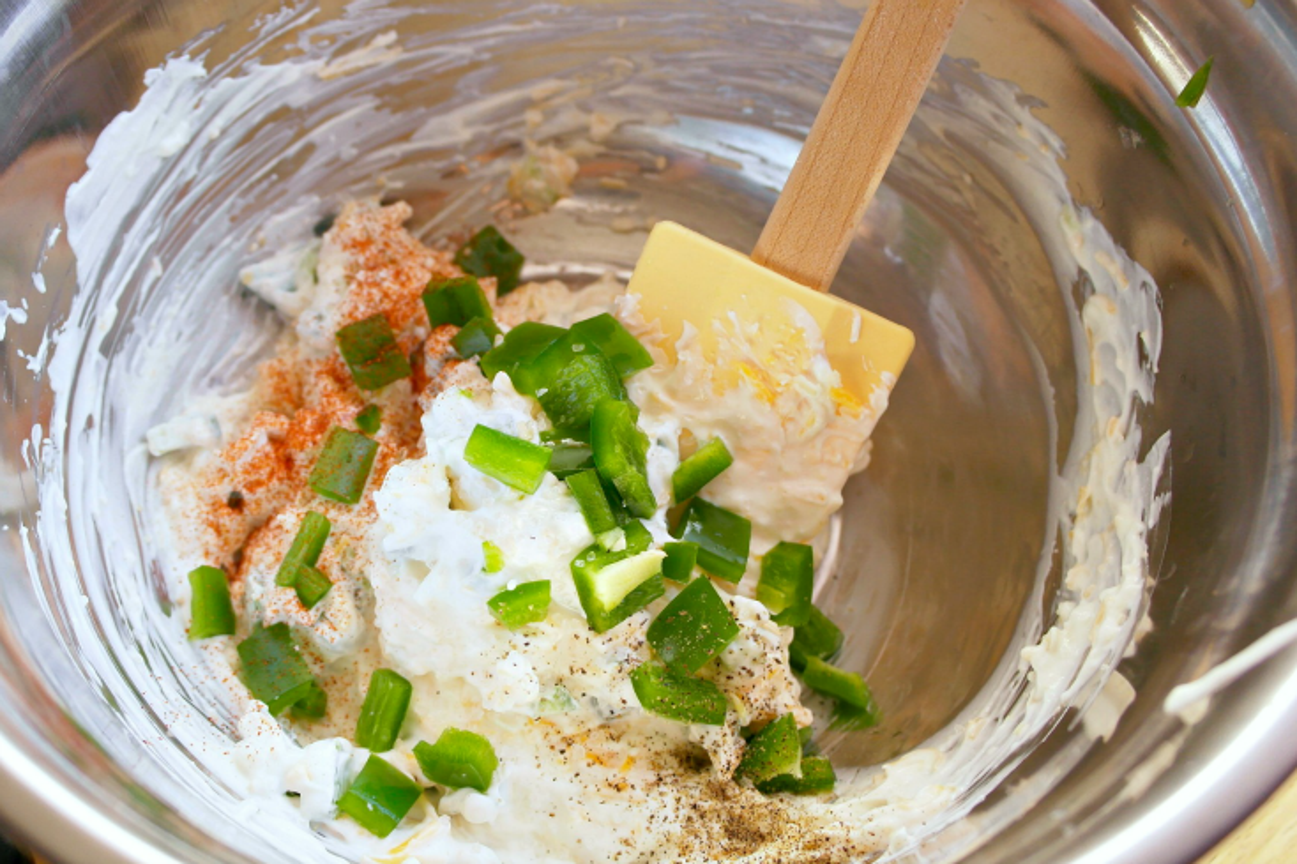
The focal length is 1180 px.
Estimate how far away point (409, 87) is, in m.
0.27
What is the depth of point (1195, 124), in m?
0.21
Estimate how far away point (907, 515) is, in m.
0.27
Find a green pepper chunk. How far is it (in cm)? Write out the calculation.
Pixel: (622, 454)
Edge pixels: (605, 401), (644, 518)
Span in the image = sqrt((644 - 605)^2 + (518 - 401)^2) = 123 px
Real span ≈ 2.3 cm
Depth = focal length * real span / span in the image = 1180 * 2.3 / 123 = 22.1 cm
